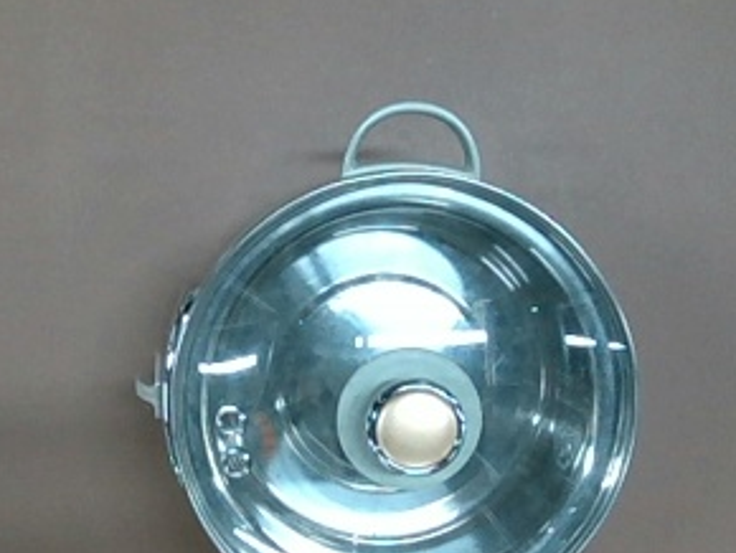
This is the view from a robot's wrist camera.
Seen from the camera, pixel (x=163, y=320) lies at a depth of 24.2 in.
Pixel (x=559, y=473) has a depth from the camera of 21.9 in.
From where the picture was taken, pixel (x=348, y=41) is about 24.4 in away.
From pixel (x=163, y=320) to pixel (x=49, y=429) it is 4.0 in.
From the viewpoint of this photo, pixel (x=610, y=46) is 24.9 in away.
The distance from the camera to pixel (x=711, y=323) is 25.1 in.
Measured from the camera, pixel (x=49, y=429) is 24.0 in away.
